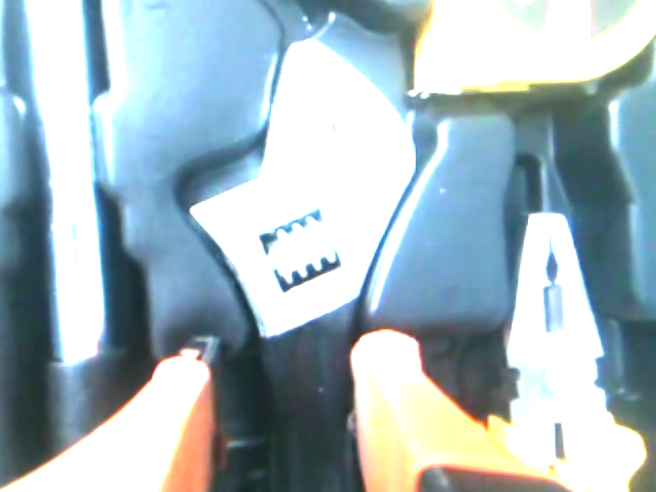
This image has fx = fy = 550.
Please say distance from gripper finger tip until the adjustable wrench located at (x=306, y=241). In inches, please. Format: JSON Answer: {"answer_in": 1.2}
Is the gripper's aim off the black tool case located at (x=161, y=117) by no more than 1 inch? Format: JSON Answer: {"answer": false}
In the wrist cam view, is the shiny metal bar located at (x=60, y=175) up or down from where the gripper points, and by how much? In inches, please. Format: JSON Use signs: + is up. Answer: {"up_in": 1.7}
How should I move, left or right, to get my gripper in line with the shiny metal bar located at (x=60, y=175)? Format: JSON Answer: {"answer": "left"}
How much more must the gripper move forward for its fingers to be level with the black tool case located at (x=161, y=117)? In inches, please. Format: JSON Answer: {"answer_in": 0.3}
